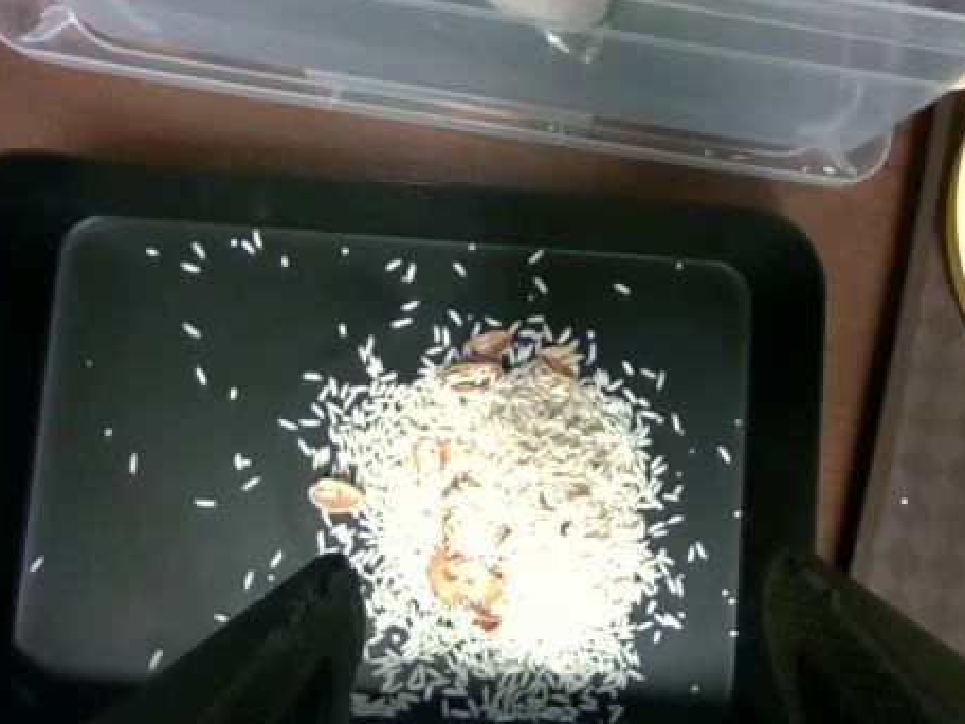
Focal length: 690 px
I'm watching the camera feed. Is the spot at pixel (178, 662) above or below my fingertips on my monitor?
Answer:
In the image, the spot at pixel (178, 662) is below the fingertips.
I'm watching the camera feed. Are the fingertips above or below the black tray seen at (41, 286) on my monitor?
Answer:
The fingertips appear below the black tray seen at (41, 286) in the shot.
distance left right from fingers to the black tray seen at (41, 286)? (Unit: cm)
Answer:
To line the gripper up with the black tray, it needs to move 17.7 cm to the left.
